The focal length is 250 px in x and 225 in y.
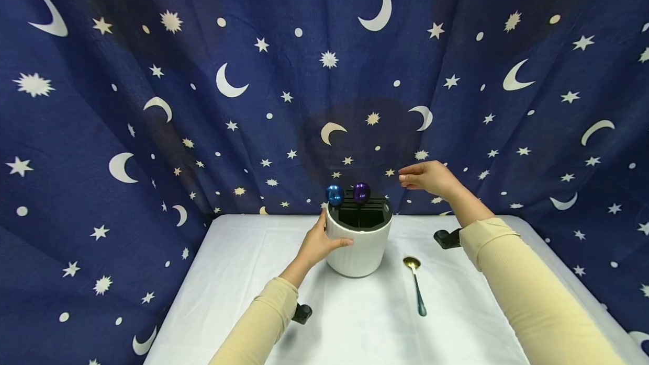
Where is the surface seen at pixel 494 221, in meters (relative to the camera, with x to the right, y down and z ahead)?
(0.236, 0.060, 0.348)

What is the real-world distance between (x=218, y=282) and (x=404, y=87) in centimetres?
67.6

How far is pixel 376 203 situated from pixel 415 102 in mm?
261

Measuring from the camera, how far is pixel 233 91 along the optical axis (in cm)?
48.5

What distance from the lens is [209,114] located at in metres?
0.536

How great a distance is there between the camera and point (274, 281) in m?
0.428

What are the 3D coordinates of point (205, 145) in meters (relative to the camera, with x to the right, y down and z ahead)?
(-0.307, -0.106, 0.623)

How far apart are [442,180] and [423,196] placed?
0.319 m

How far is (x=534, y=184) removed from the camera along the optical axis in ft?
2.355

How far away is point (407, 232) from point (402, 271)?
14.4 cm

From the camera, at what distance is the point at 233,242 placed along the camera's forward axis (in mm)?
724

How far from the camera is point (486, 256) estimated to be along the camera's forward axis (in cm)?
33.2

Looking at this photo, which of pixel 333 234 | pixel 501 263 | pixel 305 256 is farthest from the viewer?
pixel 333 234

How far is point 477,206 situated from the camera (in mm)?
369

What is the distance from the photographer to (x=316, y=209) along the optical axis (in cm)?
76.0

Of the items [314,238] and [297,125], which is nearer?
[314,238]

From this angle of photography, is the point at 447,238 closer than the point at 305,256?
Yes

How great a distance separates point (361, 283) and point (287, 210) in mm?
323

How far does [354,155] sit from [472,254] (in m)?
0.346

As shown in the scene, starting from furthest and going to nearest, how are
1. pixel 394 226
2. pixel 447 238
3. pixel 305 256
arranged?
pixel 394 226, pixel 305 256, pixel 447 238

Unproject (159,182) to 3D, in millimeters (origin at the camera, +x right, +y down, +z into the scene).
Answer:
(-383, 0, 560)

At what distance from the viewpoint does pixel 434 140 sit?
565 mm
